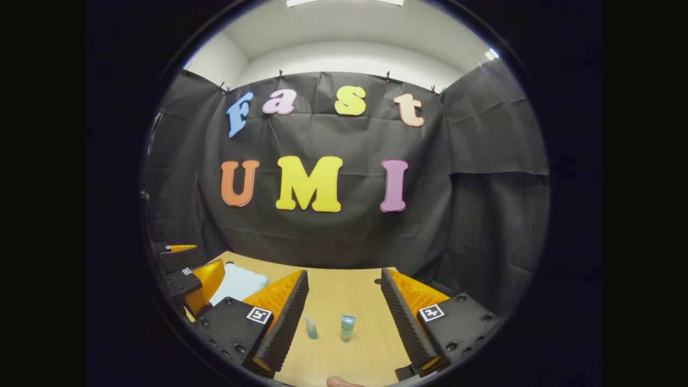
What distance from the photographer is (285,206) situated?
2.910 ft

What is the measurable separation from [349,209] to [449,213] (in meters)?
0.670

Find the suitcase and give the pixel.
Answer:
(238, 284)

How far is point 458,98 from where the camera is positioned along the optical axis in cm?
84.9

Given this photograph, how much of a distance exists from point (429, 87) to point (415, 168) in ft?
2.988

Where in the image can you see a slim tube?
[310, 327]

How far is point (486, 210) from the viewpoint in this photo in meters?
0.740

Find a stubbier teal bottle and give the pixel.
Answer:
(347, 327)

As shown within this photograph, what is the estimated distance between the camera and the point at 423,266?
94.1 centimetres

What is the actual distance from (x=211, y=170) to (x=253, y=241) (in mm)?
647

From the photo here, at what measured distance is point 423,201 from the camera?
957 millimetres

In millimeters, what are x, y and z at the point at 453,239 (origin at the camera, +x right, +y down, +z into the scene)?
(720, 321, 940)

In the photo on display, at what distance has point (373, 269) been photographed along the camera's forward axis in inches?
35.94

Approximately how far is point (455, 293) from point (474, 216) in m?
0.604

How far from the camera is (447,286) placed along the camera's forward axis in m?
0.874

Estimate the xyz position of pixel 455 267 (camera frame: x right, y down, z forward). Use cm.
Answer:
(73.2, 53.1, 86.7)

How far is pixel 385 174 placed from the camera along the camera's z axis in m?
0.914
